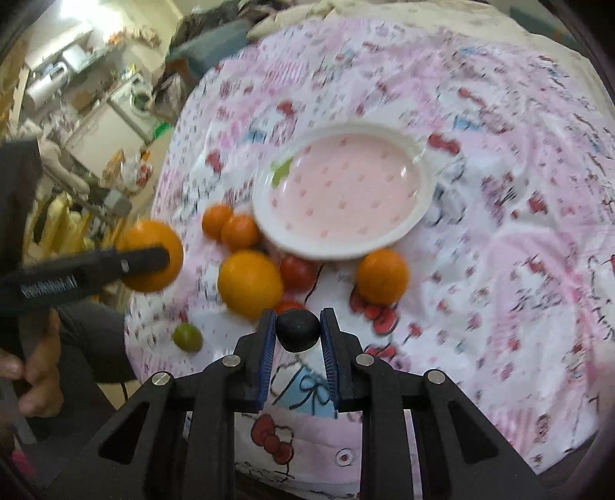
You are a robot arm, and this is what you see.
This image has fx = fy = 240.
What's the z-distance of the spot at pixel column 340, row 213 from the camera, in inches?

About 9.7 in

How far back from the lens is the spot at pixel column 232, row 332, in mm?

About 221 mm

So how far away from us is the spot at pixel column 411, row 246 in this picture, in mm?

About 196 mm

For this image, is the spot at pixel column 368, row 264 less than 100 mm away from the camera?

No

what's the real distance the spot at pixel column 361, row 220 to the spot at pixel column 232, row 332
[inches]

About 6.7 in

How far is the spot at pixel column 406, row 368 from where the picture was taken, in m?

About 0.146 m

